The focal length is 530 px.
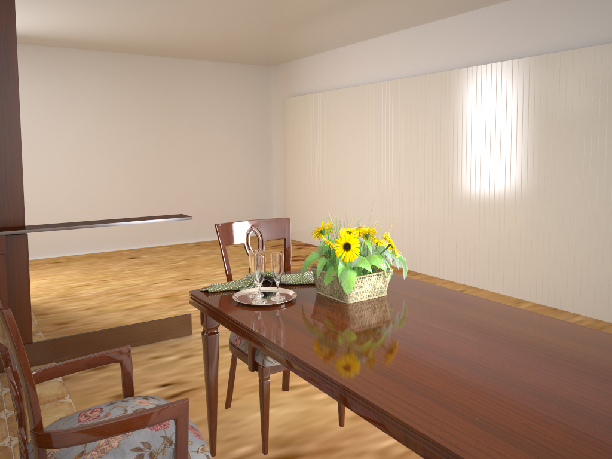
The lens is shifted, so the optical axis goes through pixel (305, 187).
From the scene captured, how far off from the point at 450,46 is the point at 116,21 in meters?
3.14

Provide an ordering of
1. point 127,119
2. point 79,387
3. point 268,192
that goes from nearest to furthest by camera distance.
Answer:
point 79,387, point 127,119, point 268,192

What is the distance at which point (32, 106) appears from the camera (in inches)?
238

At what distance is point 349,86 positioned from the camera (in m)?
6.21

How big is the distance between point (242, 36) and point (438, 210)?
2.74 m

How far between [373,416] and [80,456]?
63cm

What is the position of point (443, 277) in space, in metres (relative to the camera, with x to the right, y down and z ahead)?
(1.30, 0.85, 5.02)

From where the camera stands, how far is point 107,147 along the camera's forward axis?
21.4ft

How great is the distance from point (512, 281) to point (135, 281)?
339cm

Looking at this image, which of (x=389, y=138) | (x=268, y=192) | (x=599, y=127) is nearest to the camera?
(x=599, y=127)

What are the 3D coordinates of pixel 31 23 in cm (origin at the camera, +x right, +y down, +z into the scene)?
(-259, -155, 499)

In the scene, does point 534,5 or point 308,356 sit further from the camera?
point 534,5

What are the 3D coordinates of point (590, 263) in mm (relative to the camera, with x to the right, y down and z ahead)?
(2061, 555, 3824)

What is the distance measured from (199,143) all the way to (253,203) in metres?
1.18

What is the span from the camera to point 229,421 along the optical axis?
7.90ft

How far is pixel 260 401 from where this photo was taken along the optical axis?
70.2 inches

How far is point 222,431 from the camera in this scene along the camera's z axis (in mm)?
2326

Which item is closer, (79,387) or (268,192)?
(79,387)

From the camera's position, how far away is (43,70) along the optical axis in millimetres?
6084

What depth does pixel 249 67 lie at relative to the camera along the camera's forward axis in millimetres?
7503

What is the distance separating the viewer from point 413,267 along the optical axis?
5.35 metres

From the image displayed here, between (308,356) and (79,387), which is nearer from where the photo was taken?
(308,356)

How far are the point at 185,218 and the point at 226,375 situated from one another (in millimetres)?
1025
